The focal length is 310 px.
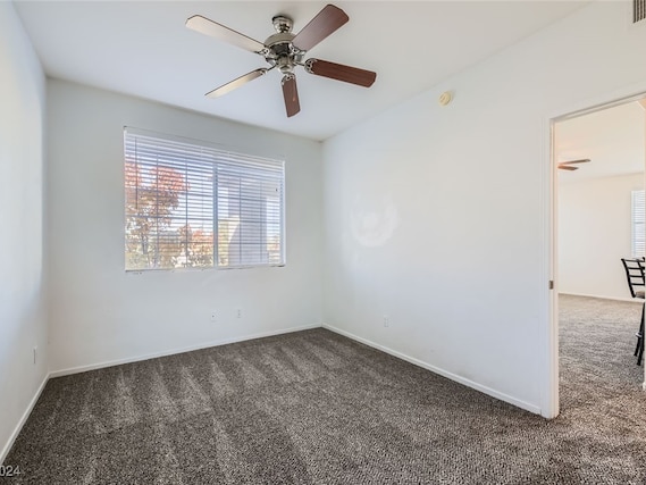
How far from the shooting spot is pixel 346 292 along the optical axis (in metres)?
4.23

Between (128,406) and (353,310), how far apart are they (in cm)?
257

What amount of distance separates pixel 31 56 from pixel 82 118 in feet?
2.35

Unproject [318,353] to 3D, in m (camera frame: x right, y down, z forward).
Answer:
(-0.05, 1.25, 3.53)

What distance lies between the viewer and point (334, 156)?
4.43 m

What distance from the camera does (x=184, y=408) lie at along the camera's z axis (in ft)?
7.78

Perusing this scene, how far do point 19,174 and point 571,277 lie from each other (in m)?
9.46

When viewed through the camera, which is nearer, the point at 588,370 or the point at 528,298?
the point at 528,298

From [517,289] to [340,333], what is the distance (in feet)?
7.97

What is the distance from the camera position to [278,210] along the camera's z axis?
435 centimetres

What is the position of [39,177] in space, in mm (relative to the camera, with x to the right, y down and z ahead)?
(-2370, -540, 2602)

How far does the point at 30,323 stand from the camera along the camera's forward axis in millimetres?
2342

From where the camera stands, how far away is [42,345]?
270cm

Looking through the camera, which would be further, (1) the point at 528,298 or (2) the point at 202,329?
(2) the point at 202,329

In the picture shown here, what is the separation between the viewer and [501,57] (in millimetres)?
2485

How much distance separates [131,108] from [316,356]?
3.28 meters

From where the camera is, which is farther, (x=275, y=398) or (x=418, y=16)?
(x=275, y=398)

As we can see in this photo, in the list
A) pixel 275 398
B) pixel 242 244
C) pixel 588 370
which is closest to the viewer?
pixel 275 398

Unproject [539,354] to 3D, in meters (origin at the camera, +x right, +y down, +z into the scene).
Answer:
(1.56, 0.81, 2.28)

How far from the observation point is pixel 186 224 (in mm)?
3579

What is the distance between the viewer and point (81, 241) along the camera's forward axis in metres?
3.02

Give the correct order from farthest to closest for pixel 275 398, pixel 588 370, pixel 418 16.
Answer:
pixel 588 370, pixel 275 398, pixel 418 16

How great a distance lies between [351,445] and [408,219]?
217 cm
